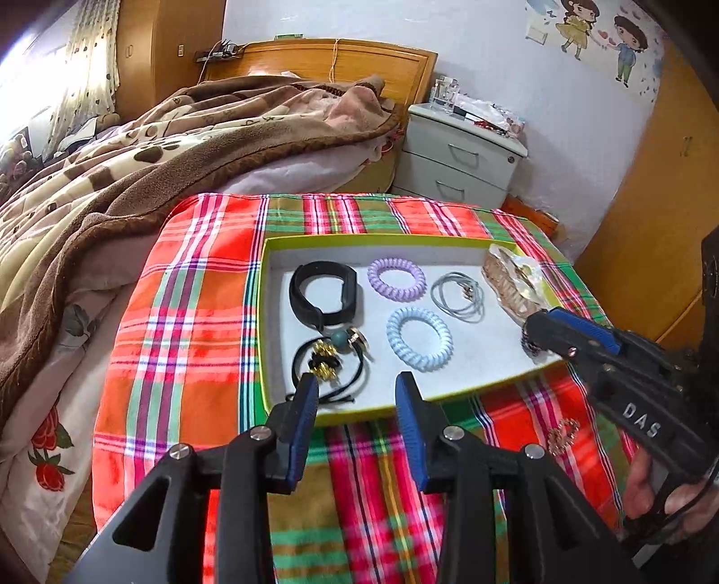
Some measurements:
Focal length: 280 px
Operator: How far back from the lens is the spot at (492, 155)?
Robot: 69.7 cm
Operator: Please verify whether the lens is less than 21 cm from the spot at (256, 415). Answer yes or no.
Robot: yes
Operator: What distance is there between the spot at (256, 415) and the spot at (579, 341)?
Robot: 19.3 cm
